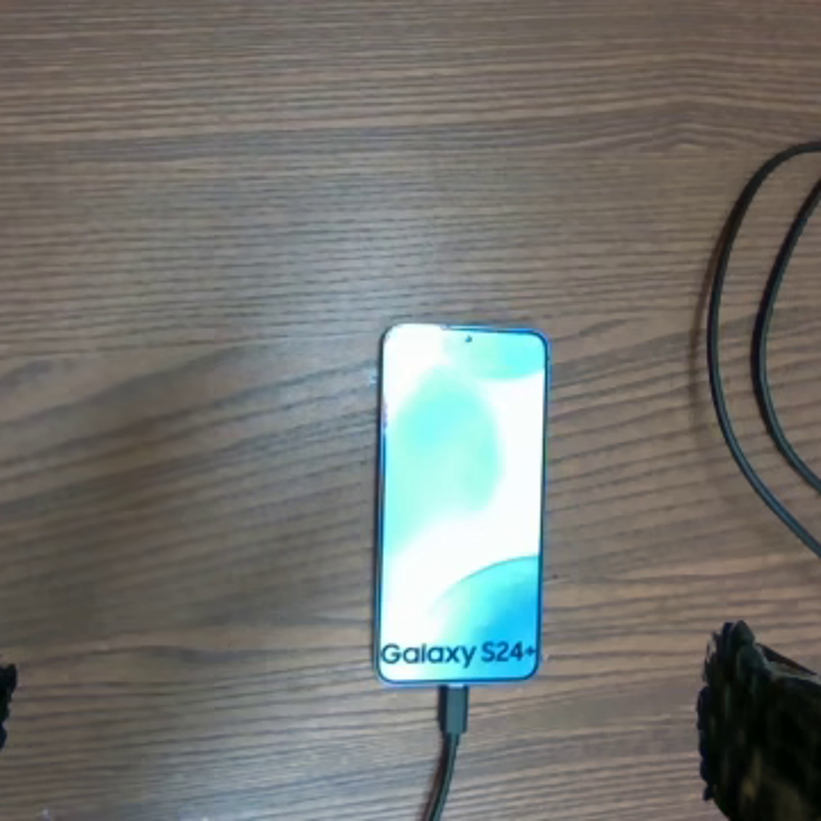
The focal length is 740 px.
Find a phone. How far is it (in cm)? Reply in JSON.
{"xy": [464, 375], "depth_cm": 32.8}
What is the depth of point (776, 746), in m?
0.083
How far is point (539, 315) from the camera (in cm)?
34.2
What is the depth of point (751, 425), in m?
0.359
